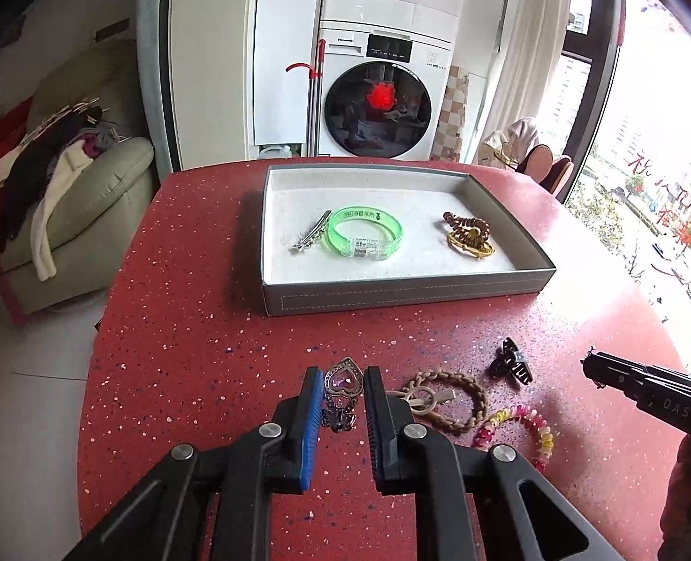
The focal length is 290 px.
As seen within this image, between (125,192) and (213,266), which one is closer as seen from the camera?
(213,266)

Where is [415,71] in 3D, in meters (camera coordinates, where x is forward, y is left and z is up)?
(1.016, -0.309, 0.936)

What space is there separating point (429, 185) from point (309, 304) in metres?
0.283

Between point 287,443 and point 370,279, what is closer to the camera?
point 287,443

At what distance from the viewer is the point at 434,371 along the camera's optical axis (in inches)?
7.42

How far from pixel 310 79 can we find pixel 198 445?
42.87 inches

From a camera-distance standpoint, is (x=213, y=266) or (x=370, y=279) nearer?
(x=370, y=279)

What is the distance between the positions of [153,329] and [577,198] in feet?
17.510

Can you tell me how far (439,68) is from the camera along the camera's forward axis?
1.008 m

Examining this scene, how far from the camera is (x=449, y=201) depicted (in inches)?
15.18

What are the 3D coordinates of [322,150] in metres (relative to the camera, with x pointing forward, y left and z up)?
(1.244, 0.103, 0.606)

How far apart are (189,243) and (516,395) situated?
340 mm

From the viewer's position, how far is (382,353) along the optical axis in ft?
0.672

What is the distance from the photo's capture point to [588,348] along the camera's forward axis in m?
0.223

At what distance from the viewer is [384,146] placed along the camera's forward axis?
1274 millimetres

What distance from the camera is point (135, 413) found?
14.7 centimetres

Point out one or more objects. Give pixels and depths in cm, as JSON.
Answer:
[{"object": "heart pendant", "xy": [344, 384], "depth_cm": 11.8}, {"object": "tray", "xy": [407, 295], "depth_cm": 22.9}]

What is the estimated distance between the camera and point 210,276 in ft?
0.804
